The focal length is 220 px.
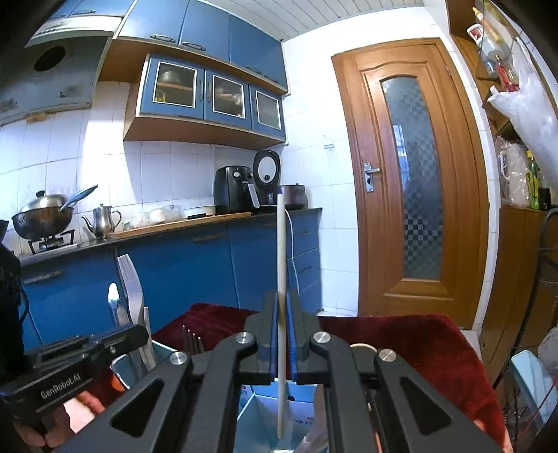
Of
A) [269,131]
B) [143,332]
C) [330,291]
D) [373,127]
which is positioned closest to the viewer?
[143,332]

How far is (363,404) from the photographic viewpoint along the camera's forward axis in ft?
0.146

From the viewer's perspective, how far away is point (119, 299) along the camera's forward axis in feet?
0.503

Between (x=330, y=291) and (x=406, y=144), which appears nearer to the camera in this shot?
(x=406, y=144)

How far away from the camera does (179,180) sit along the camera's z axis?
46.29 inches

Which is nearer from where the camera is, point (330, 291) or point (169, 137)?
point (169, 137)

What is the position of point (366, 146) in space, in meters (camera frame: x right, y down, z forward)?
(0.532, -0.592, 1.149)

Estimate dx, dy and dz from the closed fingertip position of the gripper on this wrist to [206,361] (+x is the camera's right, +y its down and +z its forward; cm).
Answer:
(-2.9, 0.9, -6.1)

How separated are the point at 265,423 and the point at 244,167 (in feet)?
3.974

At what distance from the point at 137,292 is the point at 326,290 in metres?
1.511

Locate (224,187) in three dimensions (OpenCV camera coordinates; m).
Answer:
(-0.307, -0.305, 1.137)

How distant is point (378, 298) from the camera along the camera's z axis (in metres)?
1.274

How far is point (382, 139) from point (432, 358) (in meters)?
1.234

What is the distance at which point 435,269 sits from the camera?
1031 millimetres

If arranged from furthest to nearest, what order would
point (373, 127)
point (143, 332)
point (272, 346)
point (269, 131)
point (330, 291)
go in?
point (330, 291) > point (269, 131) > point (373, 127) > point (143, 332) > point (272, 346)

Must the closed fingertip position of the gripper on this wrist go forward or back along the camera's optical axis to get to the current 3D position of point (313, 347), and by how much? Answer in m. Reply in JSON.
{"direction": "back", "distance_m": 0.053}

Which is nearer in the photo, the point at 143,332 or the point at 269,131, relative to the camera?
the point at 143,332

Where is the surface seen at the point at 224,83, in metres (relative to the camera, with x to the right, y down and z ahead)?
(-0.338, -0.965, 1.009)

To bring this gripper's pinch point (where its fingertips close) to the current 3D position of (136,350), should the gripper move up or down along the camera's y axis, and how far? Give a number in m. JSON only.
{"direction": "down", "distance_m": 0.057}

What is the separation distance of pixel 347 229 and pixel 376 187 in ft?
1.133

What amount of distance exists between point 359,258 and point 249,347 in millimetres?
1360

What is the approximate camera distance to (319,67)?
1.193 m

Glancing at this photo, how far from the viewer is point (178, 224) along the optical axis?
26.95 inches

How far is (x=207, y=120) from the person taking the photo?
95.7 cm

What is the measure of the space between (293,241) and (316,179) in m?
0.499

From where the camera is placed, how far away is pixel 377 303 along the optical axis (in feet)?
4.194

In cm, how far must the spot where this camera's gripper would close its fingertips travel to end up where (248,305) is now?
90.1
